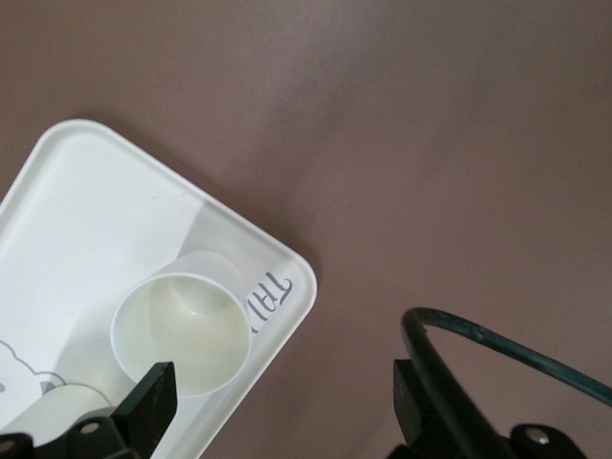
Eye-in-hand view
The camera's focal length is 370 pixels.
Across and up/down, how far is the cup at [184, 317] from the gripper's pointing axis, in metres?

left: 0.085 metres / down: 0.022 metres

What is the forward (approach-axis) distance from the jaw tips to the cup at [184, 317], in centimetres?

12.3 centimetres

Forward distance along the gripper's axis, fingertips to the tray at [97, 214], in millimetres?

109 millimetres

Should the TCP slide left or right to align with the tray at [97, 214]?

left

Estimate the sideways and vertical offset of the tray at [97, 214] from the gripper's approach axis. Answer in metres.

left: 0.140 metres / up: 0.059 metres

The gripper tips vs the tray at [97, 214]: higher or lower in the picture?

lower

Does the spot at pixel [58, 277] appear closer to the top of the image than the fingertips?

yes

